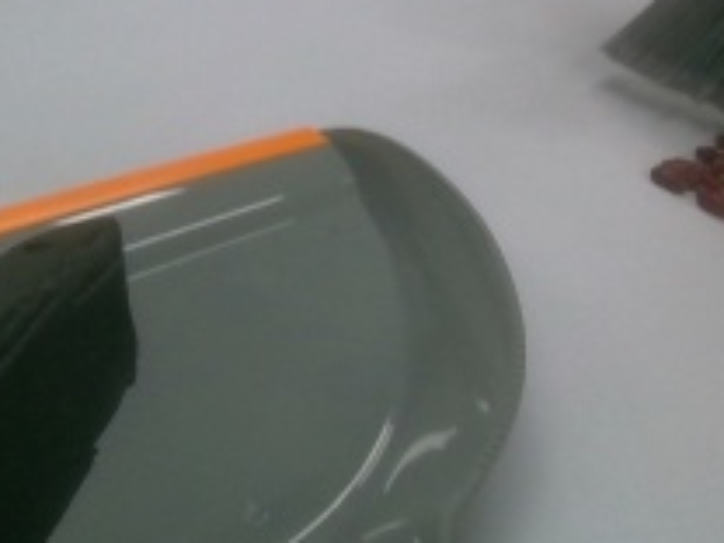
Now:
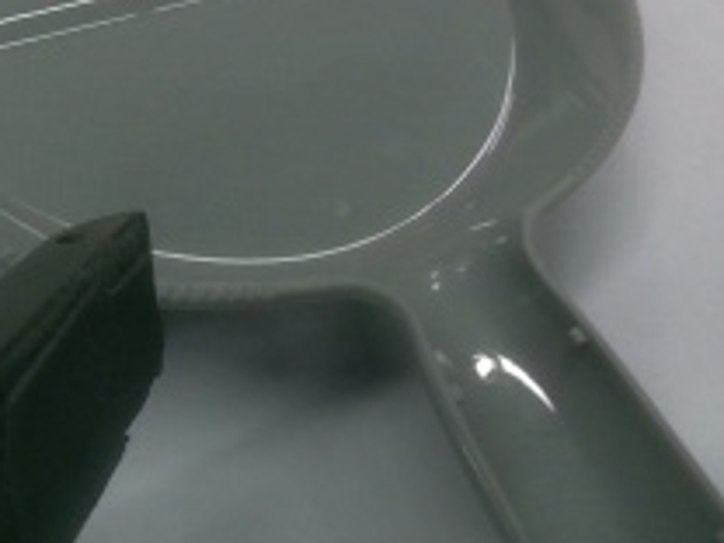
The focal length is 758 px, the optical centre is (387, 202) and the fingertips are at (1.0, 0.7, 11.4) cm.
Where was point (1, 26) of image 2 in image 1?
out of view
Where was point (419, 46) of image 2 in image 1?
[314, 317]
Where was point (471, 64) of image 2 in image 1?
[366, 332]
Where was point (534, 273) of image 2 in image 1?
out of view
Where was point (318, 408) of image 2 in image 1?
out of view
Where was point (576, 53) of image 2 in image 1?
[460, 312]
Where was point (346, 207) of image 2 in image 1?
[256, 508]
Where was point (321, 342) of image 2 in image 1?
out of view
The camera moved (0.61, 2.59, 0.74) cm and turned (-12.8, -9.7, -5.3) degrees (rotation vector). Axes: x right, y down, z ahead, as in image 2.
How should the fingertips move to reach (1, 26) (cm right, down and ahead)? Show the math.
Same point in image 1: out of view, so can't triangulate
Depth by eye ≈ 18.5 cm
Right of the camera = (x − centre x) × depth ÷ focal length = (1 − 387) × 18.5 ÷ 758 = -9.4 cm
Down from the camera = (y − centre y) × depth ÷ focal length = (26 − 202) × 18.5 ÷ 758 = -4.3 cm
From the fingertips = (right, down, depth) − fingertips = (-9.4, -4.3, 18.5) − (1.0, 0.7, 11.4) = (-10.4, -5.0, 7.1) cm
Between the fingers? no
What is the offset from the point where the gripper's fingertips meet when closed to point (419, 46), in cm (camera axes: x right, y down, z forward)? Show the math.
Same point in image 1: (314, 317)
Lens distortion: small
Corrected for the turn = (314, 317) rotated by (12.8, 9.7, 5.3) degrees = (441, 145)
Disparity in y = 145 − 46 = 99 px
Pixels from centre = 145 − 202 = -57 px
Depth = (focal length × move down − pixels from centre × move ahead) ÷ disparity = (758 × 2.59 − (-57) × 0.74) ÷ 99 = (1963.22 − (-42.18)) ÷ 99 = 2005.4 ÷ 99 = 20.3 cm
Right of the camera = (x − centre x) × depth ÷ focal length = (419 − 387) × 20.3 ÷ 758 = 0.9 cm
Down from the camera = (y − centre y) × depth ÷ focal length = (46 − 202) × 20.3 ÷ 758 = -4.2 cm
From the fingertips = (right, down, depth) − fingertips = (0.9, -4.2, 20.3) − (1.0, 0.7, 11.4) = (-0.1, -4.9, 8.9) cm
Between the fingers? no
